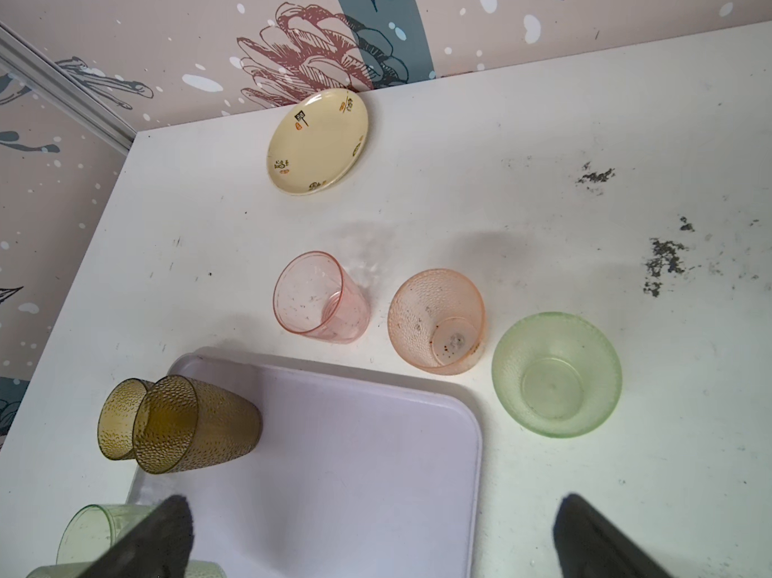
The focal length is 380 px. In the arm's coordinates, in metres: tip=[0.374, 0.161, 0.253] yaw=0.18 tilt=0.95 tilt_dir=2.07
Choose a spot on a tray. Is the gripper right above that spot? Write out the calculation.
Tray: at (333, 521)
Spot straight below the gripper: (499, 491)
Offset right in the picture ≈ -0.146 m
Offset up in the picture ≈ -0.024 m
Picture right, in the arm's axes = (cos(yaw), sin(yaw)) = (cos(0.18), sin(0.18)) = (0.984, 0.179)
Picture up, in the arm's axes = (-sin(yaw), cos(yaw)) = (-0.179, 0.984)
Move = offset right × picture right + offset up × picture up = -0.146 × (0.984, 0.179) + (-0.024) × (-0.179, 0.984) = (-0.139, -0.050) m
New position = tip + move = (0.374, 0.161) + (-0.139, -0.050) = (0.235, 0.111) m
Length of the move = √((-0.139)² + (-0.050)²) = 0.148 m
Lined up (within 0.02 m)? 0.148 ≥ 0.02, so no
